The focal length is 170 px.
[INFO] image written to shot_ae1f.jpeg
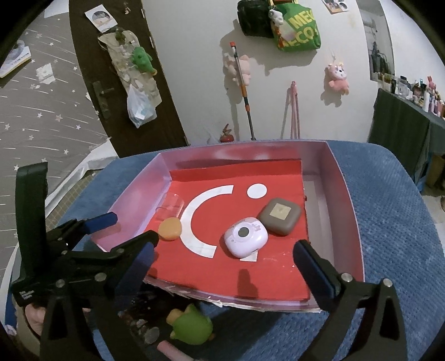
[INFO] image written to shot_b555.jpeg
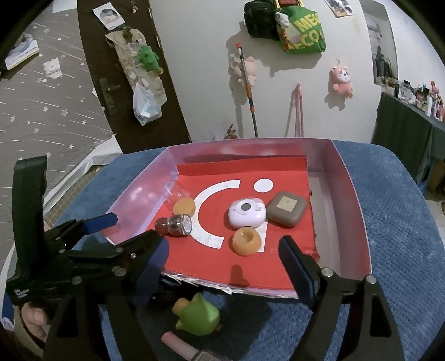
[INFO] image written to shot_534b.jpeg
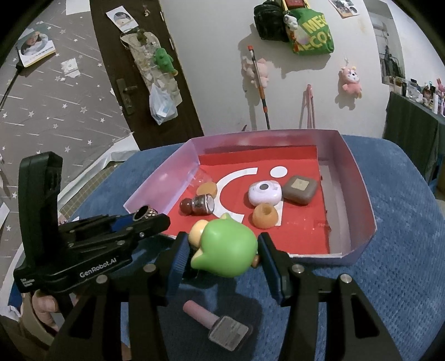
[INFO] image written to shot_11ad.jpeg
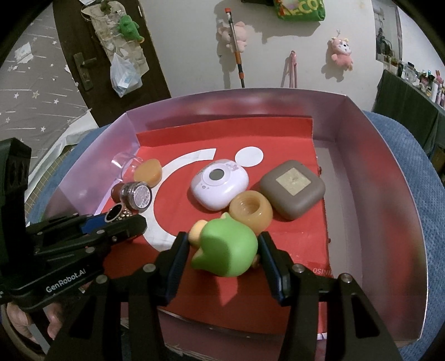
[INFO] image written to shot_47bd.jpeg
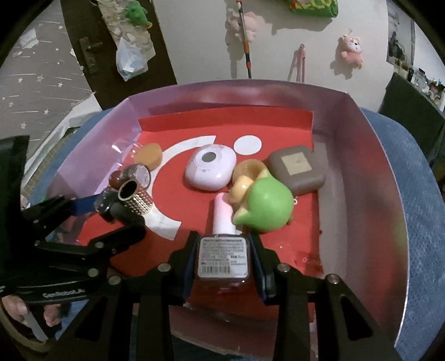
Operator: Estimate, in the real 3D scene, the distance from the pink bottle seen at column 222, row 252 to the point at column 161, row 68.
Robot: roughly 1.482 m
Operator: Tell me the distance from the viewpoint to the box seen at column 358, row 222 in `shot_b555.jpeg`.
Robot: 0.122 m, roughly.
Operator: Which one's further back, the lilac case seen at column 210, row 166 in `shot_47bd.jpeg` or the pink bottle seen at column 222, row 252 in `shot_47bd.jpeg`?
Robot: The lilac case, I'd say.
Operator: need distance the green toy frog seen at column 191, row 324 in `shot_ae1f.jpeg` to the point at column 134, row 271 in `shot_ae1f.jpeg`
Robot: About 0.094 m apart.
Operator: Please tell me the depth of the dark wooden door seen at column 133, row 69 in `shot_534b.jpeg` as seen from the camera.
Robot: About 0.803 m.
